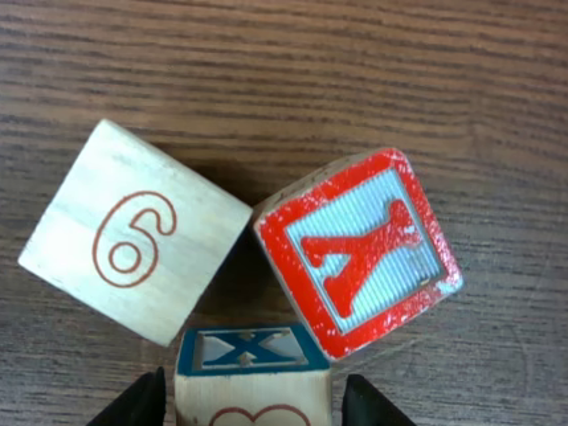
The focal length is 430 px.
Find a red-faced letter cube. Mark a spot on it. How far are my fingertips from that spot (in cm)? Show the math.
Where the fingertips would meet: at (253, 394), depth ≈ 9.5 cm
Red-faced letter cube: at (359, 252), depth ≈ 7.8 cm
Ahead = object depth - fingertip depth = 7.8 - 9.5 = -1.7 cm
Right of the fingertips ≈ 1.9 cm
Down from the fingertips ≈ -3.2 cm
Distance = √(ahead² + right² + down²) = √((-1.7)² + 1.9² + (-3.2)²) = 4.1 cm
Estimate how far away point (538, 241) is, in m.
0.112
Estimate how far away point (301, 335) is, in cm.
9.7
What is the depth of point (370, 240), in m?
0.077
